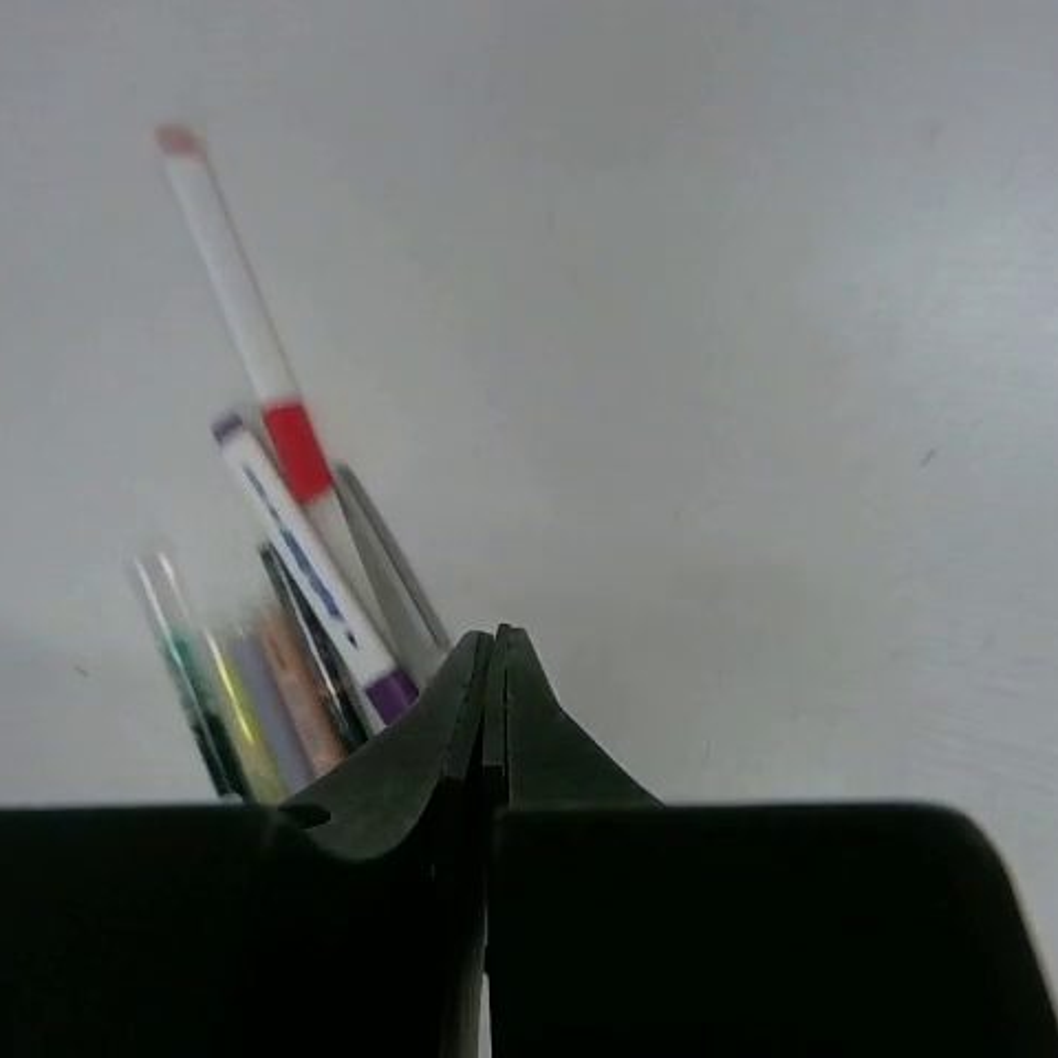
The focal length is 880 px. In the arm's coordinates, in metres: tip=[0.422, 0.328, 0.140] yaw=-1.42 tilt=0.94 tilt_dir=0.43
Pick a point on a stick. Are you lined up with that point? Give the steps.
Stick: at (245, 320)
Where the gripper would land if lowered straight down: (635, 610)
Offset right in the image ≈ -0.121 m
Offset up in the image ≈ 0.090 m
Image right, in the arm's axes = (cos(yaw), sin(yaw)) = (cos(-1.42), sin(-1.42)) = (0.150, -0.989)
Image up, in the arm's axes = (-sin(yaw), cos(yaw)) = (0.989, 0.150)
Move = offset right * image right + offset up * image up = -0.121 * (0.150, -0.989) + 0.090 * (0.989, 0.150) = (0.071, 0.133) m
Target = tip + move = (0.422, 0.328) + (0.071, 0.133) = (0.493, 0.461) m
Distance to move = sqrt(0.071^2 + 0.133^2) = 0.151 m
Lined up (within 0.02 m)? 0.151 >= 0.02, so no
